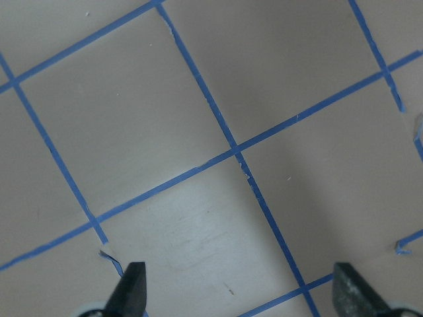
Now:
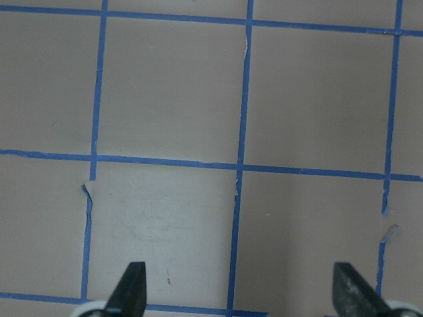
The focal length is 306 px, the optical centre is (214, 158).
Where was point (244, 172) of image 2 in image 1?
[242, 152]
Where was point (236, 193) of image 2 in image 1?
[248, 176]
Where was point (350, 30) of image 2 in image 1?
out of view
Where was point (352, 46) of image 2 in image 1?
out of view
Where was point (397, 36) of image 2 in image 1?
out of view
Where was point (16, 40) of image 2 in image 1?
out of view
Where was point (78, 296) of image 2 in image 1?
out of view
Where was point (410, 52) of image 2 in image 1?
out of view
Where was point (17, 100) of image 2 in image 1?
out of view
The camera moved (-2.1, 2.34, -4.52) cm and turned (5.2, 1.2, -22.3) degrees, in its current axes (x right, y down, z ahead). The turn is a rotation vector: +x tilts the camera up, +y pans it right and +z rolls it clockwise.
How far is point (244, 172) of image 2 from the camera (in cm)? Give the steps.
Same point in image 1: (242, 152)
Lens distortion: small
With the camera's turn undone = (242, 152) rotated by (-5.2, -1.2, 22.3) degrees = (231, 189)
Parallax in y = 189 - 172 = 17 px
Pixels from centre = 189 - 158 = 31 px
Depth = (focal length * move down - pixels from centre * move ahead) / parallax = (306 * 2.34 - 31 * (-4.52)) / 17 = (716.04 - (-140.12)) / 17 = 856.16 / 17 = 50.4 cm
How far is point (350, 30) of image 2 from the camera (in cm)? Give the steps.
Same point in image 1: out of view, so can't triangulate
Depth: about 50.4 cm
